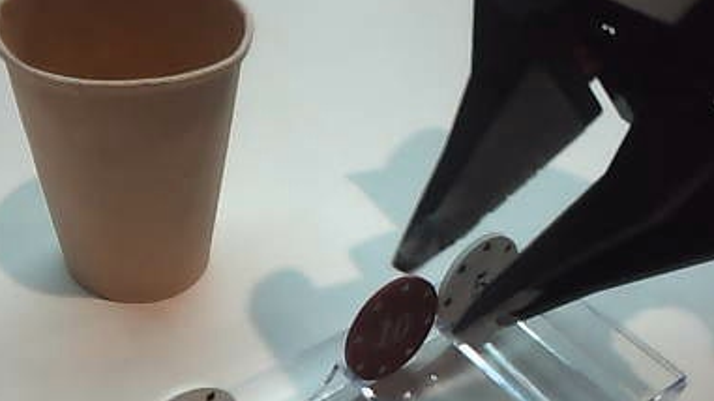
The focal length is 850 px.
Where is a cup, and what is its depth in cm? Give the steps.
Location: (124, 55)
Endpoints: (35, 158), (235, 91)
Size in pixels = sqrt((235 - 35)^2 + (158 - 91)^2) = 211 px
Actual size: about 6.4 cm
Distance from the camera = focal length * actual size / size in pixels = 850 * 6.4 / 211 = 25.8 cm
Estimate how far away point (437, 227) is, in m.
0.268
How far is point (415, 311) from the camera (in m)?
0.271
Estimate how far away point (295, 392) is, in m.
0.275
